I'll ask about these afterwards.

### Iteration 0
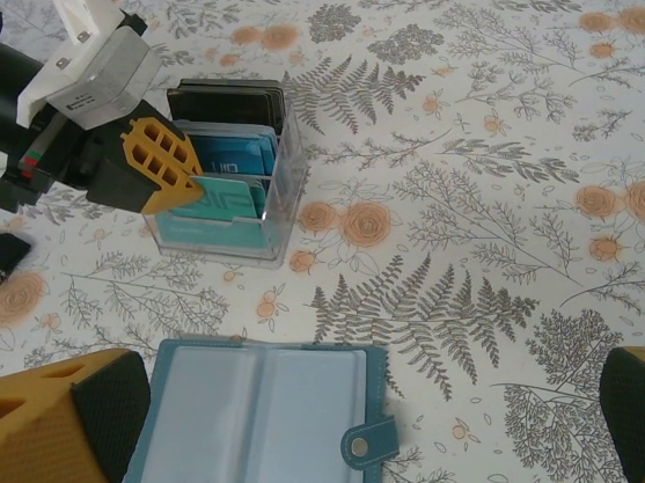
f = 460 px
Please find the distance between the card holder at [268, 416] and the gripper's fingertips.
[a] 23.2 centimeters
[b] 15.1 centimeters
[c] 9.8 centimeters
[a]


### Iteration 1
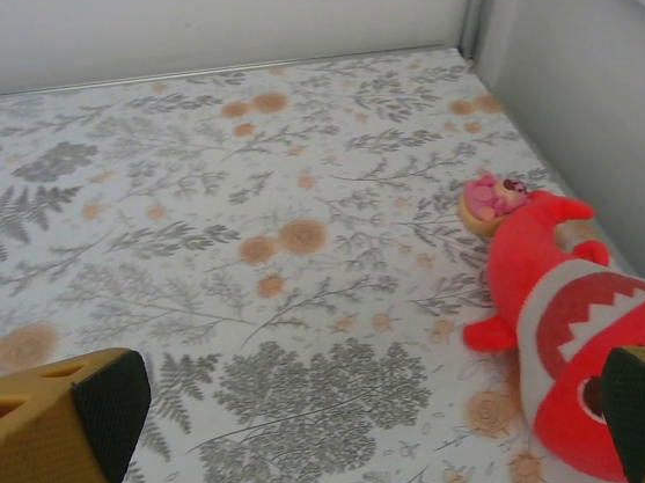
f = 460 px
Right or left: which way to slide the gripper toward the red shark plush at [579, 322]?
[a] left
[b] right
[b]

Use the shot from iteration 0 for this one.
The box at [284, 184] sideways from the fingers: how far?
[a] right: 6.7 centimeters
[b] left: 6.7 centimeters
[b]

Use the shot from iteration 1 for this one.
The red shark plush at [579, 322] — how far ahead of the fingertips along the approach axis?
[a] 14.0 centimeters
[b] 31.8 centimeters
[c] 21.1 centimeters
[a]

